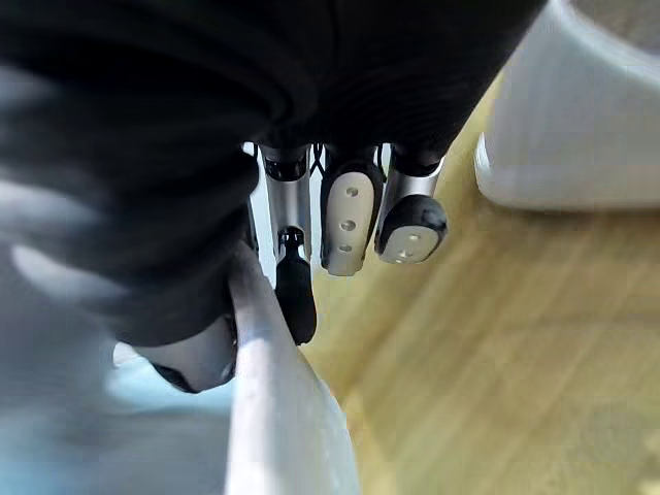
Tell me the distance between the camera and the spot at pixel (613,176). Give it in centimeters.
13.7 cm
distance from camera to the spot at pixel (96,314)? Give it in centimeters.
6.0 cm
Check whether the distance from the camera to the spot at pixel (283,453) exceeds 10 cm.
nope
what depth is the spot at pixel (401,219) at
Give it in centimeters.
10.0 cm
